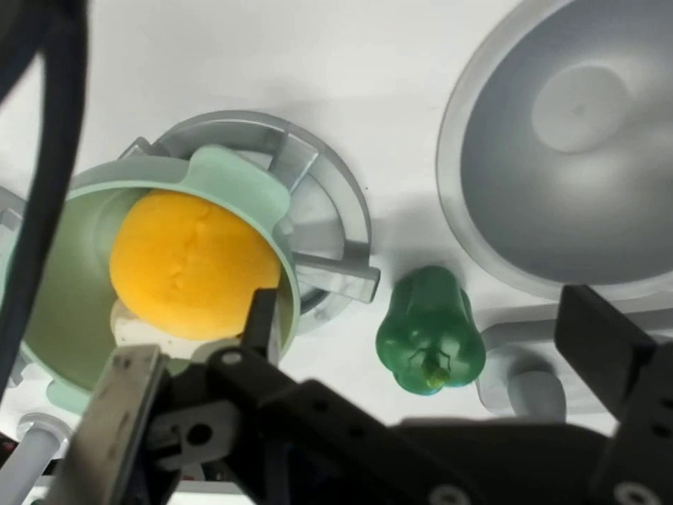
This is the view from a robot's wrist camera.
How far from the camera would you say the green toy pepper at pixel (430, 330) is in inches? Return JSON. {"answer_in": 8.9}
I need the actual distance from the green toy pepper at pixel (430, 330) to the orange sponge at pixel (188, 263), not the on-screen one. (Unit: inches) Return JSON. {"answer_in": 4.2}
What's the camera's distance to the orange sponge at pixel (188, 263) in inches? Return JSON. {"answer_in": 7.4}
